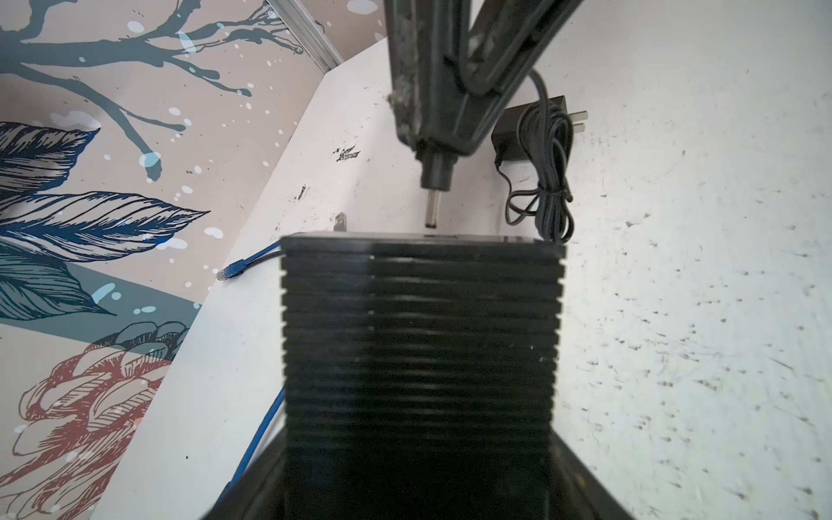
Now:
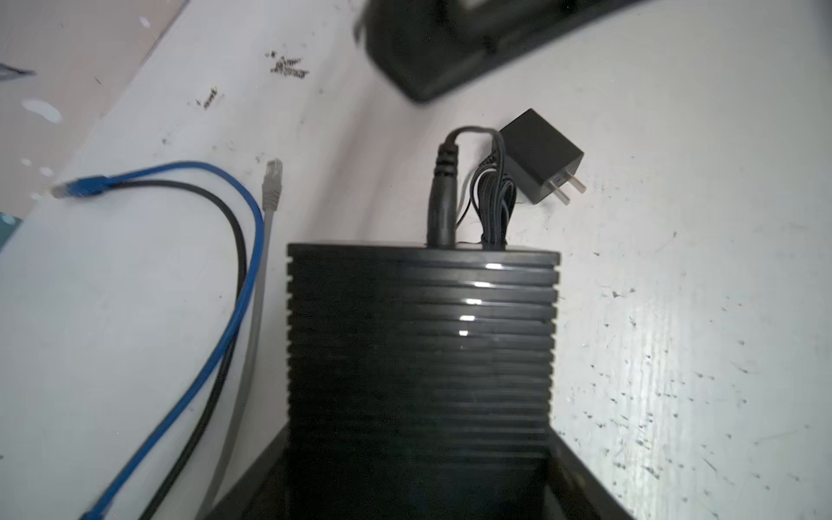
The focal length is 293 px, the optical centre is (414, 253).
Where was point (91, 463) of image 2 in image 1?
[235, 452]
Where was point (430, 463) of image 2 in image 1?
moved
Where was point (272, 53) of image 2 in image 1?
[337, 150]
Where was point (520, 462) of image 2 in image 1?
moved
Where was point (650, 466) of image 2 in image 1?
[703, 378]
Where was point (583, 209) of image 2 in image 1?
[585, 163]
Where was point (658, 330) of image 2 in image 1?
[684, 243]
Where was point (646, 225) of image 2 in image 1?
[650, 156]
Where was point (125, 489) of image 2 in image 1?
hidden
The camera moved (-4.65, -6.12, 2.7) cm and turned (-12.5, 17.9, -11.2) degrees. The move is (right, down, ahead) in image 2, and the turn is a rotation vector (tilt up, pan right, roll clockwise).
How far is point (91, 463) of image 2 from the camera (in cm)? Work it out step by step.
Match in image 1: (235, 452)
Lens distortion: small, but non-square pixels can throw off triangulation
Estimated depth ~ 20.2 cm
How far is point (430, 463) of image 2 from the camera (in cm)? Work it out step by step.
Match in image 1: it moved, so can't triangulate
Estimated depth ~ 7.2 cm
